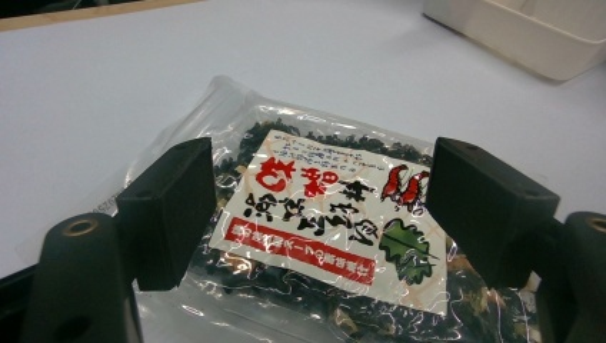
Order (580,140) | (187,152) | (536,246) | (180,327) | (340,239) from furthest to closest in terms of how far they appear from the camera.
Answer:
(580,140), (340,239), (180,327), (187,152), (536,246)

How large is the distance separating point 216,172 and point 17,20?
309 mm

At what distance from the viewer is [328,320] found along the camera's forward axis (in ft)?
0.466

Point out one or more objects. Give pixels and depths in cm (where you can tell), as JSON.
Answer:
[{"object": "clear seaweed bag", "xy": [322, 230]}, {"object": "cream tray", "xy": [530, 35], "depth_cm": 34.5}]

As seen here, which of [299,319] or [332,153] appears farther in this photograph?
[332,153]

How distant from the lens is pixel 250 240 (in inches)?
6.32

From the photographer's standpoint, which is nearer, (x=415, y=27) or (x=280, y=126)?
(x=280, y=126)

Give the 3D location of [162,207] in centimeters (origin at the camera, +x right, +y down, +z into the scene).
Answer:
(-3.2, 0.8, 7.1)

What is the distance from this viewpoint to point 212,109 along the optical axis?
24.8 cm

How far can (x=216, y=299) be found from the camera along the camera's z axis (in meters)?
0.144

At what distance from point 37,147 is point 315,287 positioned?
0.208m

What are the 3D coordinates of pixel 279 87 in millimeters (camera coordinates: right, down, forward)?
(-22, -78, 287)

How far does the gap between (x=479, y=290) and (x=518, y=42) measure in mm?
337

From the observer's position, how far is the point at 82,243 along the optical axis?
0.063 meters

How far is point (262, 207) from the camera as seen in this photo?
17.4 cm

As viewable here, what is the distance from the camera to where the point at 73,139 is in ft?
0.712

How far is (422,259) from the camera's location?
159 millimetres
